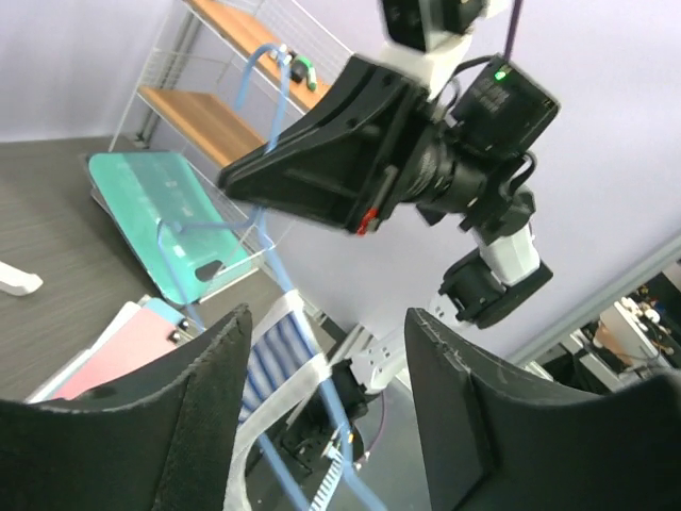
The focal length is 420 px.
Measured from the camera, the closer of pixel (95, 53) and pixel (159, 98) is pixel (159, 98).
In terms of distance to the camera, between pixel (500, 51) and pixel (322, 159) the larger belongs to pixel (500, 51).
Of pixel (353, 59) and pixel (48, 215), the one nearer the lens is pixel (353, 59).
Pixel (646, 67) is at a depth of 65.0 centimetres.
From pixel (159, 98) to pixel (353, 59) it is 54.8 centimetres.
